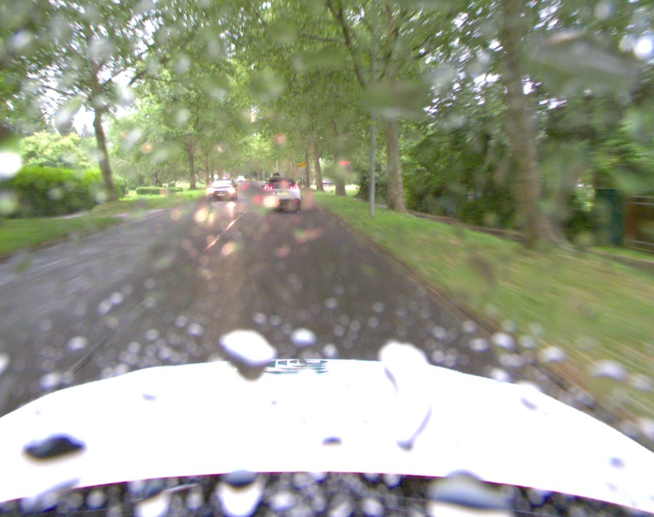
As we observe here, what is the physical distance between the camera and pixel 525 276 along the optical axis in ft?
22.9

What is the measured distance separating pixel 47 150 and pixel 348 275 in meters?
43.1

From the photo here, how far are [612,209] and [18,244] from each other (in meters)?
17.7

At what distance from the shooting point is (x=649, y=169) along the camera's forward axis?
1657 centimetres

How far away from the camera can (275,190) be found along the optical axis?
20.9 meters

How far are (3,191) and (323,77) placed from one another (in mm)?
17515

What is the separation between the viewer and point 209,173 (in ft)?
228

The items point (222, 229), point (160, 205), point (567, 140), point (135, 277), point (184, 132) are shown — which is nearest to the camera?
point (135, 277)

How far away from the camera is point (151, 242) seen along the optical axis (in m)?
11.3

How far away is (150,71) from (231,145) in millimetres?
45454

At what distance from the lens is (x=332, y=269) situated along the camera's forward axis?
8.21 meters

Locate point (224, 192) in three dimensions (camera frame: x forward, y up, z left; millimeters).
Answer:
(32576, 4438, 7137)

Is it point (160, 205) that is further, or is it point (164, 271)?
point (160, 205)

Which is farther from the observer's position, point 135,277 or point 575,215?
point 575,215

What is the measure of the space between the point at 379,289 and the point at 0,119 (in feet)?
79.3

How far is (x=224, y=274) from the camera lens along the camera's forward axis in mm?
7708

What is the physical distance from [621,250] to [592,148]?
6.27 metres

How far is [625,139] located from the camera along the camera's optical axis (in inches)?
725

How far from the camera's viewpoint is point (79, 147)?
4356 centimetres

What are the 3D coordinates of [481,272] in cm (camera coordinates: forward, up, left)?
(739, -16, -215)

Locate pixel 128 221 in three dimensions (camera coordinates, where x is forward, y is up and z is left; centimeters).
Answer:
(1662, 125, 704)

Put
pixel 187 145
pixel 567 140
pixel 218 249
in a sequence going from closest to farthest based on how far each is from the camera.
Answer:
pixel 218 249 < pixel 567 140 < pixel 187 145

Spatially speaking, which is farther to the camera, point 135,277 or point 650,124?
point 650,124
